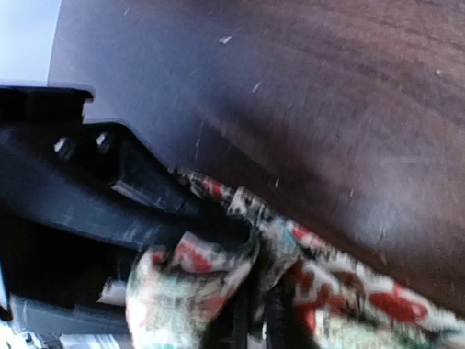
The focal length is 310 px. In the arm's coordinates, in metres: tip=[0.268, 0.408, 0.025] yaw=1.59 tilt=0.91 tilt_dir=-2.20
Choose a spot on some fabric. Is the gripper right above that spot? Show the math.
Fabric: pixel (351, 306)
Spot straight below the gripper: (256, 296)
Offset right in the picture ≈ 0.033 m
Offset up in the picture ≈ 0.005 m (measured parallel to the ground, though from here the point appears below the landing spot)
Picture right, in the arm's axes = (cos(yaw), sin(yaw)) = (cos(1.59), sin(1.59)) = (-0.019, 1.000)
Picture up, in the arm's axes = (-sin(yaw), cos(yaw)) = (-1.000, -0.019)
Move = offset right * picture right + offset up * picture up = 0.033 * (-0.019, 1.000) + 0.005 * (-1.000, -0.019) = (-0.006, 0.033) m
Target = tip + move = (0.268, 0.408) + (-0.006, 0.033) = (0.262, 0.441) m
Distance to move = sqrt((-0.006)^2 + 0.033^2) = 0.034 m
Lined up (within 0.02 m)? 0.034 >= 0.02, so no
